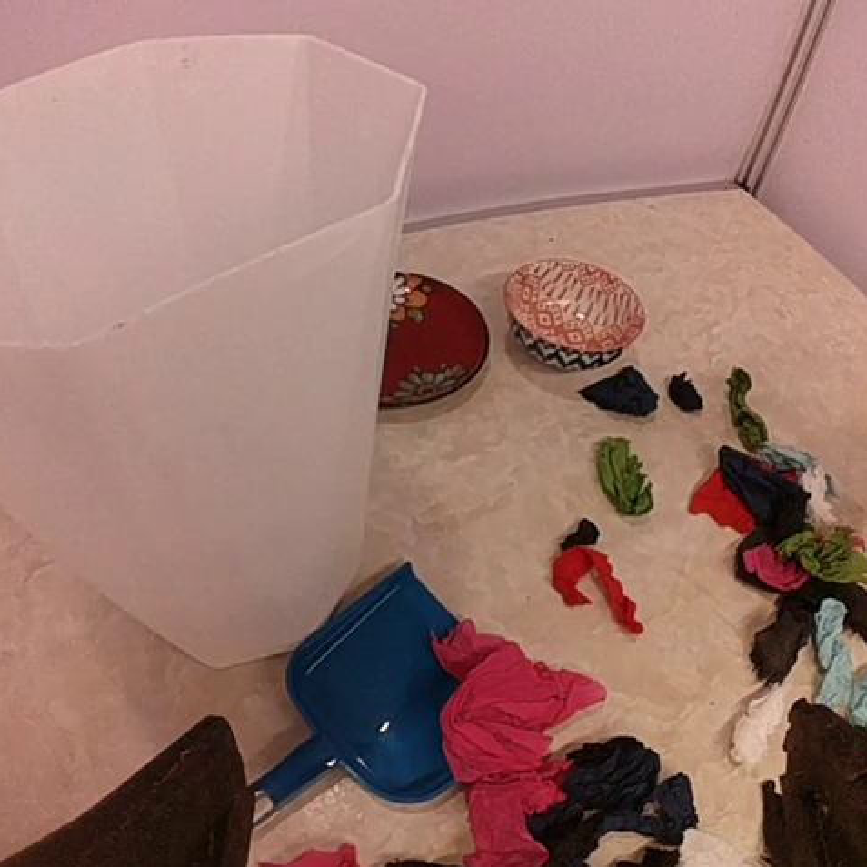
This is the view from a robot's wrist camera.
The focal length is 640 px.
Looking at this image, if the gripper moves 100 mm forward, will the fingertips travel beyond the dustpan at (369, 689)? Yes or no? -> no
If the gripper moves 400 mm forward, will its fingertips undershoot the pink scrap at (511, 698)? Yes or no? -> no
Name the horizontal side of the dustpan at (369, 689), as seen in the picture, where the gripper is. -> right
